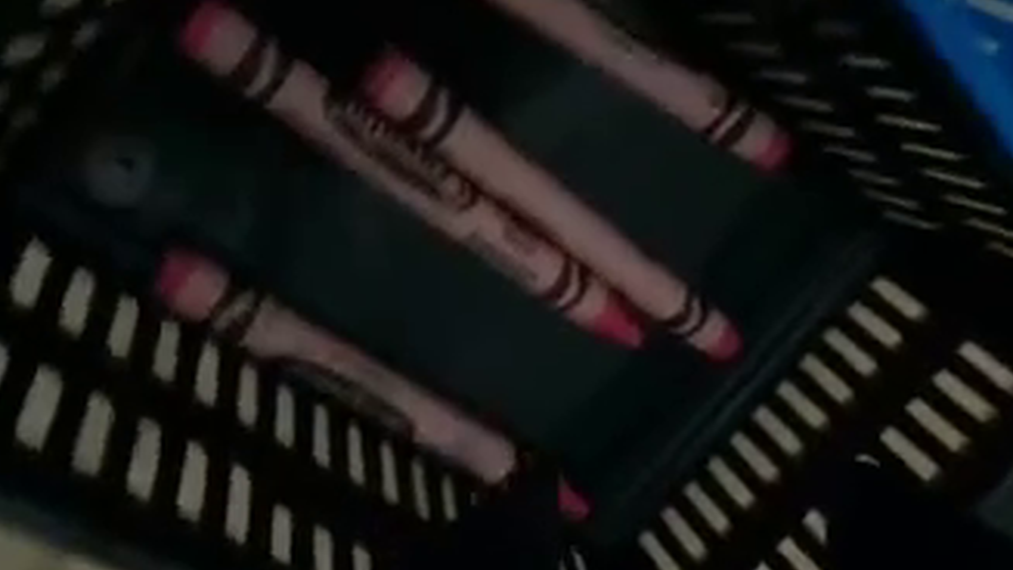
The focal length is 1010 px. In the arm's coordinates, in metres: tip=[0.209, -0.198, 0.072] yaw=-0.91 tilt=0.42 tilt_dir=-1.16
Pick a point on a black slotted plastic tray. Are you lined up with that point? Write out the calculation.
Black slotted plastic tray: at (543, 320)
Going straight down, the gripper lands at: (506, 272)
Gap right in the image ≈ 0.007 m
Gap up in the image ≈ -0.012 m
Image right, in the arm's axes = (cos(yaw), sin(yaw)) = (cos(-0.91), sin(-0.91)) = (0.614, -0.790)
Image up, in the arm's axes = (-sin(yaw), cos(yaw)) = (0.790, 0.614)
Move = gap right * image right + gap up * image up = 0.007 * (0.614, -0.790) + (-0.012) * (0.790, 0.614) = (-0.005, -0.013) m
Target = tip + move = (0.209, -0.198) + (-0.005, -0.013) = (0.204, -0.211) m
Length of the move = sqrt((-0.005)^2 + (-0.013)^2) = 0.014 m
Lined up (within 0.02 m)? 0.014 < 0.02, so yes
